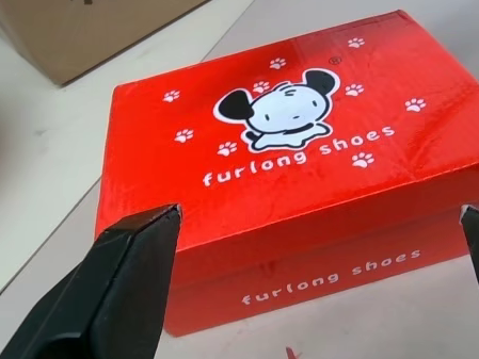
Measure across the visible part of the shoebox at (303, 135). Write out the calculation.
Real size: about 15.8 cm
Edges: (278, 43), (346, 288)
Size in the image = sqrt((346 - 278)^2 + (288 - 43)^2) = 254 px
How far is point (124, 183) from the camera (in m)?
0.21
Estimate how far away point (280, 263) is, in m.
0.20
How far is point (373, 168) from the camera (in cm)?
18.0
